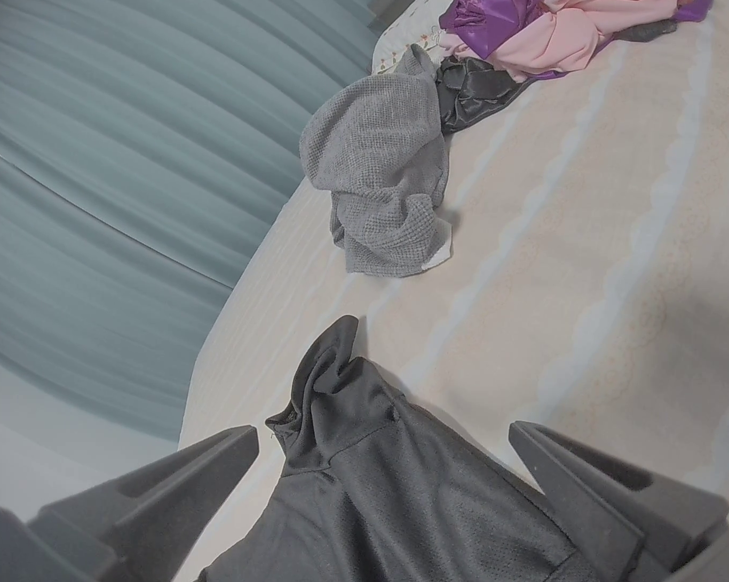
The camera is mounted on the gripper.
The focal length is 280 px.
Distance between the point at [399, 274] and the point at [167, 134] please
I need it in mm. Digits only.
1423
If you measured from the camera, how much farther would the point at [167, 134] be than the point at [303, 442] in mm? Digits only.
806
I need to know: is the point at [177, 169] over 2000 millimetres from the camera?
No.
How long would a straight line from the point at [488, 477] to the point at [426, 370] be in mm? Digits only.
76
am i right that the point at [265, 482] is further from camera than the point at [399, 274]
Yes.
Give me the depth of the point at [426, 370]. I need it in mm. Digits only.
169
Depth to the point at [488, 477], please. I need it in mm. Digits only.
104
